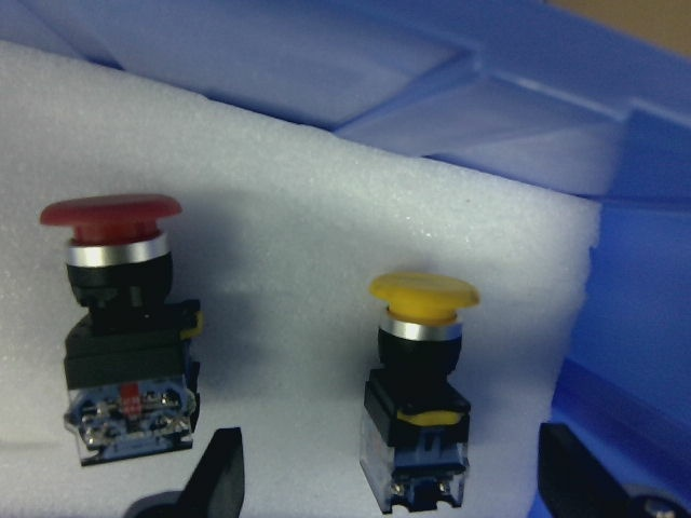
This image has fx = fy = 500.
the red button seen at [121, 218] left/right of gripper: left
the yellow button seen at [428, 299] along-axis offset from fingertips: 1.1 cm
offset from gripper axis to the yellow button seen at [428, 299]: 1.4 cm right / 4.4 cm up
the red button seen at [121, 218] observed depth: 14.3 cm
